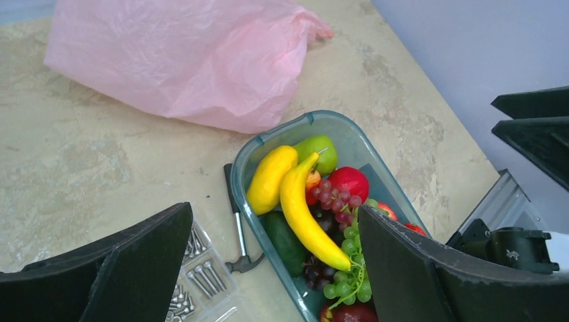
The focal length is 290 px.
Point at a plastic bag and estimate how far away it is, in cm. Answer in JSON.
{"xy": [198, 60], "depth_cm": 40.1}
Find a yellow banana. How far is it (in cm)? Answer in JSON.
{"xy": [315, 239], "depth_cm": 37.6}
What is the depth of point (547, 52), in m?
0.566
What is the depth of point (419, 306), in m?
0.081
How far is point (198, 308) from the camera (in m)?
0.384
